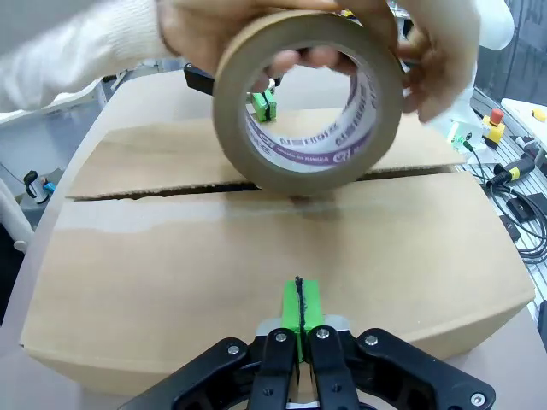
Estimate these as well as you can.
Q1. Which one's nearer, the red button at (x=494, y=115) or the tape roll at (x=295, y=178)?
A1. tape roll

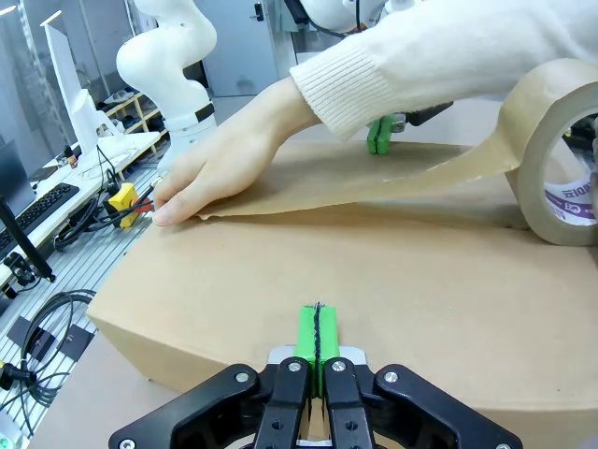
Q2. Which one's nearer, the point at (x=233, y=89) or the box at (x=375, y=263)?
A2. box at (x=375, y=263)

